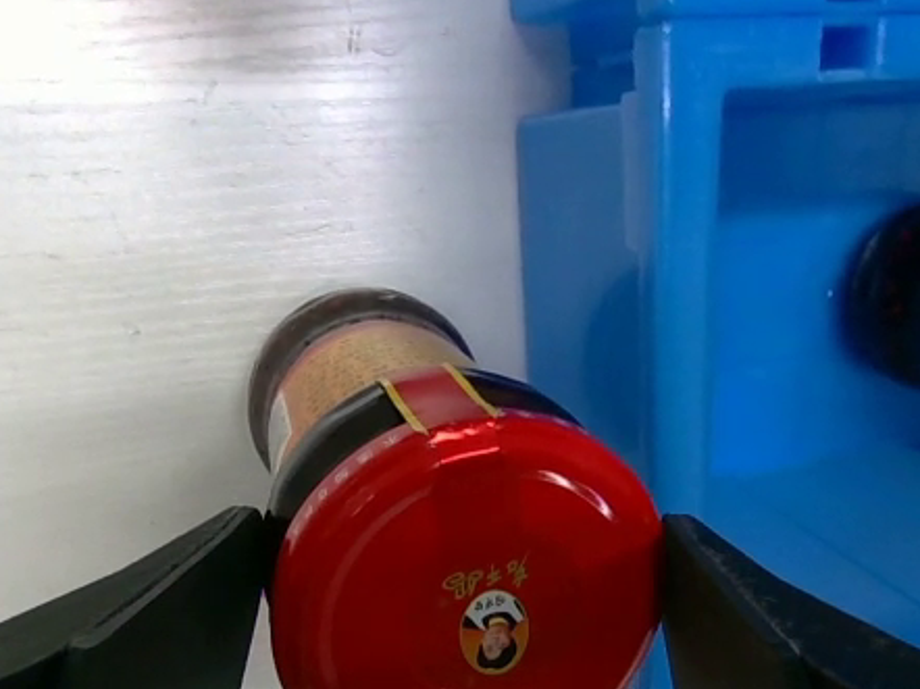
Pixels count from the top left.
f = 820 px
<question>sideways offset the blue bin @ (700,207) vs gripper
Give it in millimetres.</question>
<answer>right by 42 mm</answer>
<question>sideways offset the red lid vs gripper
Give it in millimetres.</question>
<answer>right by 2 mm</answer>
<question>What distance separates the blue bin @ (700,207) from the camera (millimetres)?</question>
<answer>142 mm</answer>
